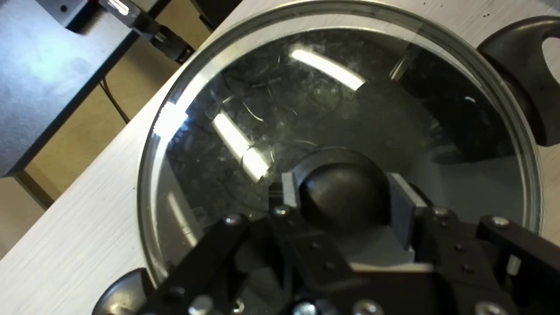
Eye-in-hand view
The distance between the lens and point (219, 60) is 19.6 centimetres.
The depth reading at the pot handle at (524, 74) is 20.4 centimetres.
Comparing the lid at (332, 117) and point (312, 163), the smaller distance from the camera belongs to point (312, 163).
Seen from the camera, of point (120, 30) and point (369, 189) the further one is point (120, 30).
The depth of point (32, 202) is 138.9 centimetres.
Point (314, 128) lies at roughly 19.1 centimetres from the camera.
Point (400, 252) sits 17.2 centimetres from the camera.
